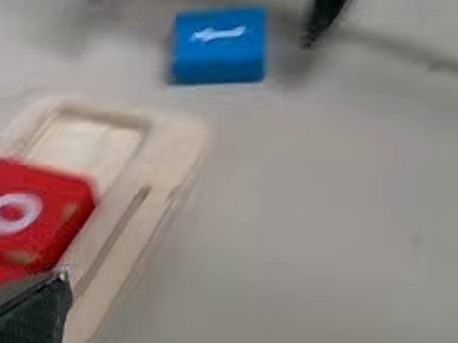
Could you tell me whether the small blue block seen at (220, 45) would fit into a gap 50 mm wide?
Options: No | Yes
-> Yes
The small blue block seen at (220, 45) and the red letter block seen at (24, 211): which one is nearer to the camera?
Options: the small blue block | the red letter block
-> the red letter block
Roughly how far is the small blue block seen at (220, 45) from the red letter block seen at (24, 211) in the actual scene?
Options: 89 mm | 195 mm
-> 89 mm
